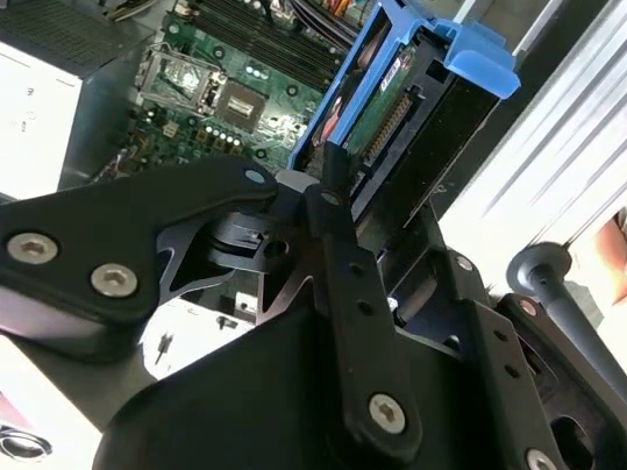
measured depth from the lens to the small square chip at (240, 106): 0.45 metres
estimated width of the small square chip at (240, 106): 0.04 metres
